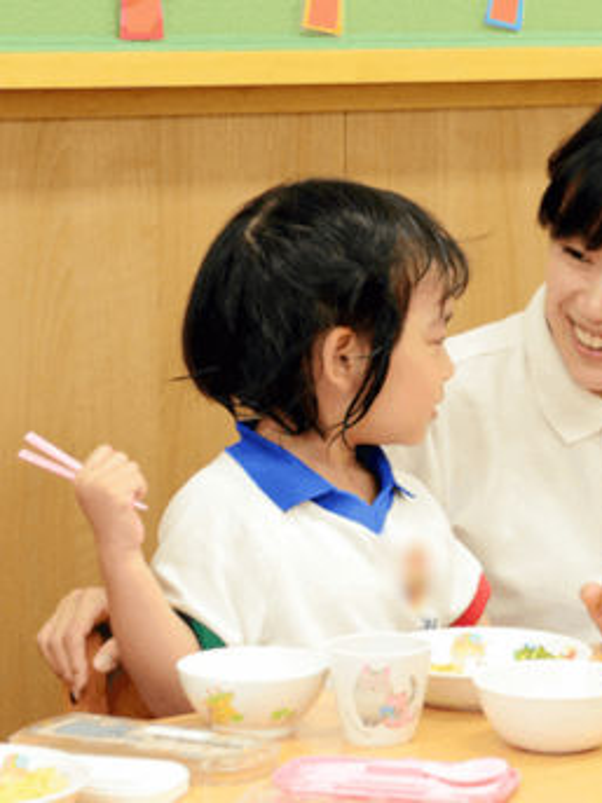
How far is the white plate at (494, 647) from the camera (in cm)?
258.5
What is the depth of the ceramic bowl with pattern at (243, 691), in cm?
238.8
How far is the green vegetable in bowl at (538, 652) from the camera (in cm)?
257.4
